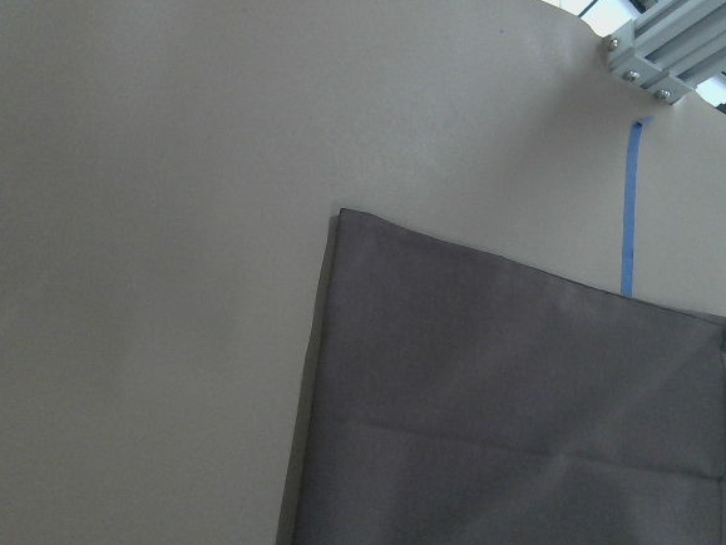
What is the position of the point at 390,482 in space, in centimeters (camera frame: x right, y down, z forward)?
(1.3, 10.1, 27.8)

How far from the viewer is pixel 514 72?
1.265ft

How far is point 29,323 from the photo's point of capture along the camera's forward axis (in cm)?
23.7

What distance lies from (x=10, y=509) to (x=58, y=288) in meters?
0.086

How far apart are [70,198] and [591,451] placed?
0.302 metres

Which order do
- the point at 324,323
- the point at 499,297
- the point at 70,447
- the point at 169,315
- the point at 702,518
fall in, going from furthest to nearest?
the point at 702,518 > the point at 499,297 > the point at 324,323 > the point at 169,315 > the point at 70,447

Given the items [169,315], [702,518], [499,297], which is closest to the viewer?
[169,315]

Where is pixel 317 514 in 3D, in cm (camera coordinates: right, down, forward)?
(-2.0, 10.8, 26.0)

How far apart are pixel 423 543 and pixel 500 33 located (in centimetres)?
31.7

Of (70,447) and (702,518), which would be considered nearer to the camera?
(70,447)

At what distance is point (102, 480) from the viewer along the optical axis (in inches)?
9.17

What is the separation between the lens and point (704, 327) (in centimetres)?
40.1

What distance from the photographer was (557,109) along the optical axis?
0.394 meters

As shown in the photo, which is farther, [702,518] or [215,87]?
[702,518]

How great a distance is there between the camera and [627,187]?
1.328ft

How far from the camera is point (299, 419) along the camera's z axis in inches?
10.70

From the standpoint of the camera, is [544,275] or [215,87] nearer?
[215,87]

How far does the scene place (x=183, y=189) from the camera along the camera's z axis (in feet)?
0.904

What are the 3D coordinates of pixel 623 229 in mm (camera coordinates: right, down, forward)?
(177, -29, 393)

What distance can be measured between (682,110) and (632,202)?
111mm

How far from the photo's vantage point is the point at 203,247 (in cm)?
27.3

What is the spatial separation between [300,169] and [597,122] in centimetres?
22.9

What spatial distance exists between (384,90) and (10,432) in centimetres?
24.9
